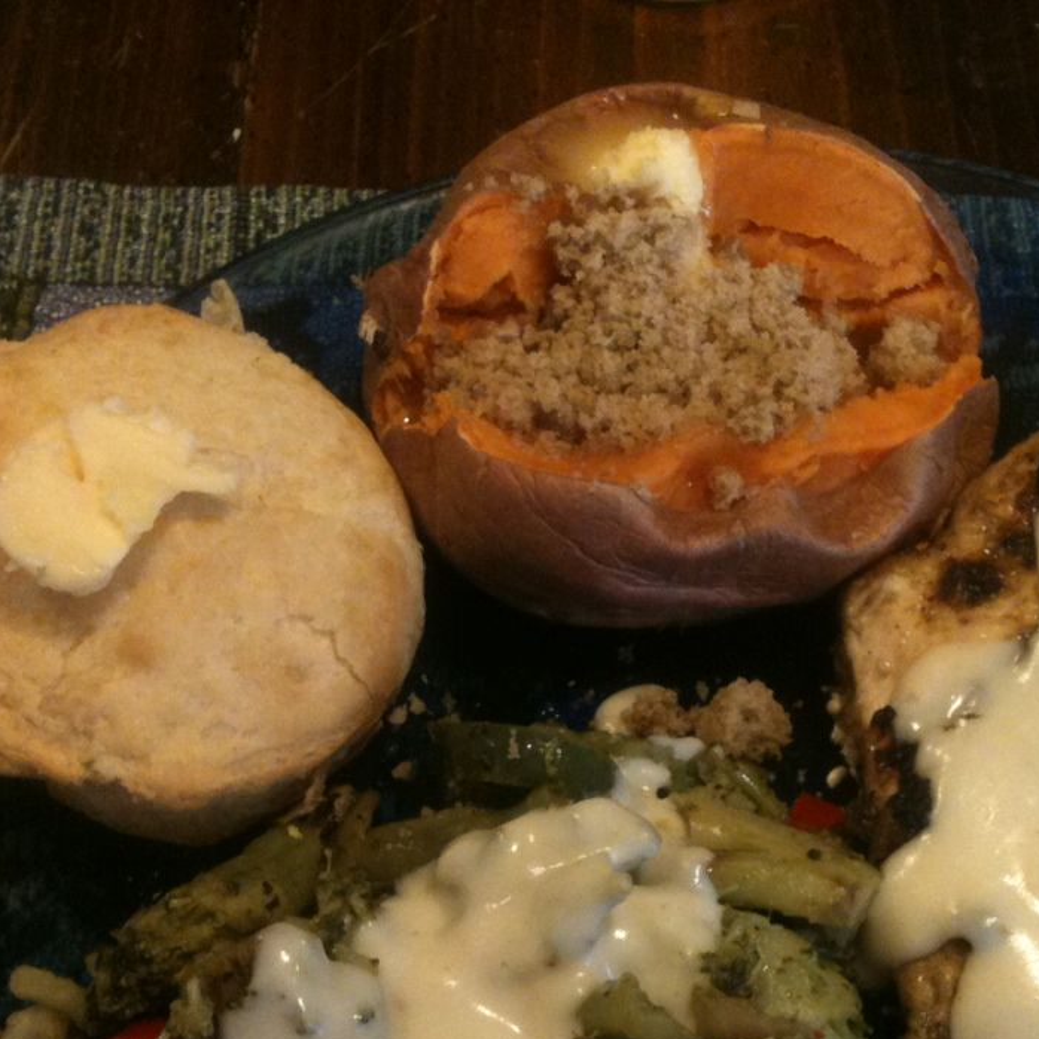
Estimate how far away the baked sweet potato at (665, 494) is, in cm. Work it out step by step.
Opposite edges: (364, 387), (998, 387)
True size ≈ 9.8 cm
Size in the image = 998 − 364 = 634 px
Focal length ≈ 1920 px
Depth = focal length × true size / size in the image = 1920 × 9.8 / 634 = 29.7 cm
